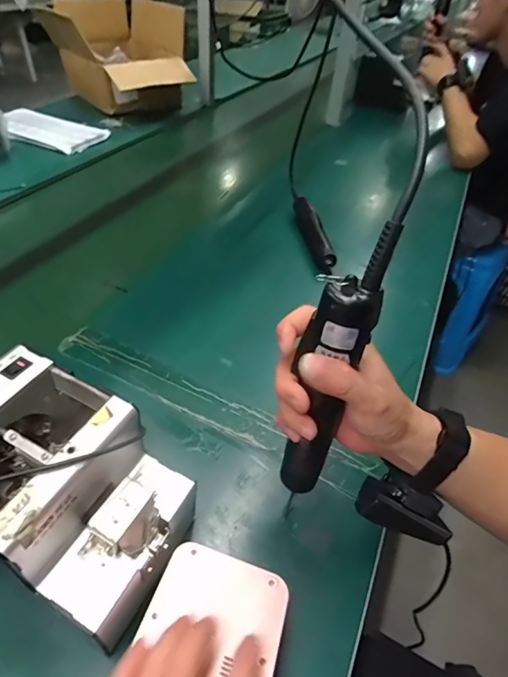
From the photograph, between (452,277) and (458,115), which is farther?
(452,277)

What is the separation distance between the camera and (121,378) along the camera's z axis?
51.7 cm

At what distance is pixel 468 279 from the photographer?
137.1 cm

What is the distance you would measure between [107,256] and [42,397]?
49.8cm

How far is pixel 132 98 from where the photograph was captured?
4.091 feet

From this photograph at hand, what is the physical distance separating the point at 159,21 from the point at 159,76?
0.641 ft

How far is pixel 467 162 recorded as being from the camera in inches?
44.85

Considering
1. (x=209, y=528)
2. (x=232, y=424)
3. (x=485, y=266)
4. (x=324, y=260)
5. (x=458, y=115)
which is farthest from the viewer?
(x=485, y=266)

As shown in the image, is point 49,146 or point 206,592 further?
point 49,146

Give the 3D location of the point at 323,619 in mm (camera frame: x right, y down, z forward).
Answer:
(59, 241, 357)

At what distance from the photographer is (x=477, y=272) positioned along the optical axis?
4.432ft

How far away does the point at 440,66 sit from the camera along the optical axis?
44.79 inches

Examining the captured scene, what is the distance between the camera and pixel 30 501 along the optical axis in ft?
0.85

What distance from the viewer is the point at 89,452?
286 millimetres

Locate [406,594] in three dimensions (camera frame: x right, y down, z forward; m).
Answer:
(0.344, 0.580, 0.948)

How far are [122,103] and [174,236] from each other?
2.368 ft

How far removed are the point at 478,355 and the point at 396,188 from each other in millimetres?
748

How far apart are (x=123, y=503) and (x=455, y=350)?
1520mm

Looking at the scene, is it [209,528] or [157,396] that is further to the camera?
[157,396]

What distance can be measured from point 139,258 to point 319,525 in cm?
56.9

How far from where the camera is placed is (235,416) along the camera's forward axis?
0.49 meters

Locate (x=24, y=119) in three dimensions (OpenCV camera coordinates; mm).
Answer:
(-620, -590, 1117)

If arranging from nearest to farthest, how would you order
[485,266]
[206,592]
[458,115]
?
1. [206,592]
2. [458,115]
3. [485,266]
